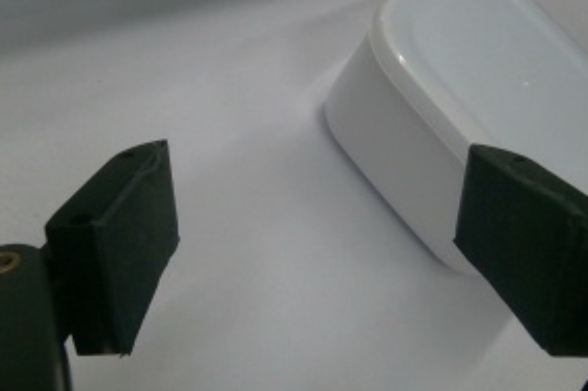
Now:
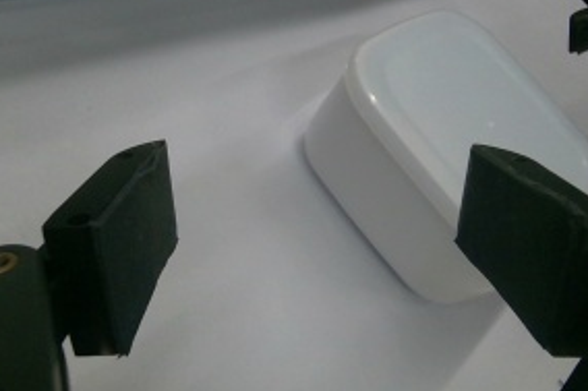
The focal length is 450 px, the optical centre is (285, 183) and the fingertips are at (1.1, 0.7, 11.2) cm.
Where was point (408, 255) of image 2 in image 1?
[439, 226]
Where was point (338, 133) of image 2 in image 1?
[363, 98]
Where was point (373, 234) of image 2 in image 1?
[400, 206]
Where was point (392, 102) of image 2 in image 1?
[421, 62]
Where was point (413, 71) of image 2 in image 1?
[442, 28]
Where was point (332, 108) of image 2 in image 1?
[355, 73]
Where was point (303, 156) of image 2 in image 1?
[324, 125]
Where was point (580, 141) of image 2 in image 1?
out of view
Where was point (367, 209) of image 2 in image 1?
[394, 179]
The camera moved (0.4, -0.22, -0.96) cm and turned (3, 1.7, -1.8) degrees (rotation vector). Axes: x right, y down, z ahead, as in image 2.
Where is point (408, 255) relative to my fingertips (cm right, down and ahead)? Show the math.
Same point in image 1: (439, 226)
Lens distortion: small
Corrected for the turn = (439, 226) rotated by (-3, -1.7, 1.8) degrees = (423, 254)
Parallax in x = 423 - 408 = 15 px
Pixels from centre = 423 - 285 = 138 px
Depth = (focal length * move right - pixels from centre * move ahead) / parallax = (450 * 0.4 - 138 * (-0.96)) / 15 = (180 - (-132.48)) / 15 = 312.48 / 15 = 20.8 cm
Right of the camera = (x - centre x) * depth / focal length = (408 - 285) * 20.8 / 450 = 5.7 cm
Down from the camera = (y - centre y) * depth / focal length = (255 - 183) * 20.8 / 450 = 3.3 cm
From the fingertips = (right, down, depth) - fingertips = (5.7, 3.3, 20.8) - (1.1, 0.7, 11.2) = (4.6, 2.6, 9.6) cm
Between the fingers? no
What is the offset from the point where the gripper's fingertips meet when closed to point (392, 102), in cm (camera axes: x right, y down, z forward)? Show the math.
Same point in image 1: (421, 62)
Lens distortion: small, but the point shifts too little to triangulate reliably
Depth by eye: about 17.8 cm
Right of the camera = (x - centre x) * depth / focal length = (392 - 285) * 17.8 / 450 = 4.2 cm
Down from the camera = (y - centre y) * depth / focal length = (102 - 183) * 17.8 / 450 = -3.2 cm
From the fingertips = (right, down, depth) - fingertips = (4.2, -3.2, 17.8) - (1.1, 0.7, 11.2) = (3.1, -3.9, 6.6) cm
Between the fingers? no
